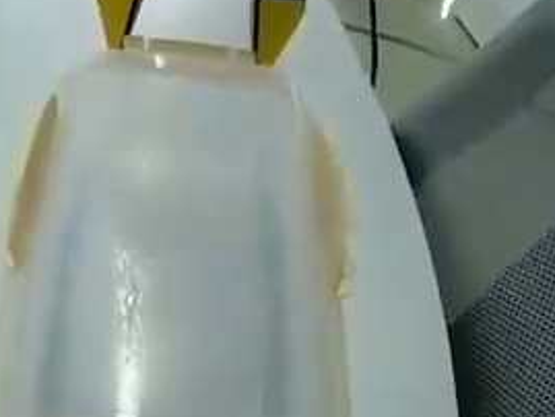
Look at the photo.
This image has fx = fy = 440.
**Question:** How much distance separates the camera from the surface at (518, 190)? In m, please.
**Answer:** Looking through the camera, the surface at (518, 190) is about 0.26 metres away.

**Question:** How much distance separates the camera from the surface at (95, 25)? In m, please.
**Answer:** Looking through the camera, the surface at (95, 25) is about 0.31 metres away.

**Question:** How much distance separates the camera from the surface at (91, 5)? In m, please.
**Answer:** Looking through the camera, the surface at (91, 5) is about 0.33 metres away.

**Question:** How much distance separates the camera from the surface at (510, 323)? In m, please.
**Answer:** Looking through the camera, the surface at (510, 323) is about 0.24 metres away.

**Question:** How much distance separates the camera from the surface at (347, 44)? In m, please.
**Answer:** Looking through the camera, the surface at (347, 44) is about 0.38 metres away.

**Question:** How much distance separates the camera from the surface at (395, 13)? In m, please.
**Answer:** Looking through the camera, the surface at (395, 13) is about 2.54 metres away.

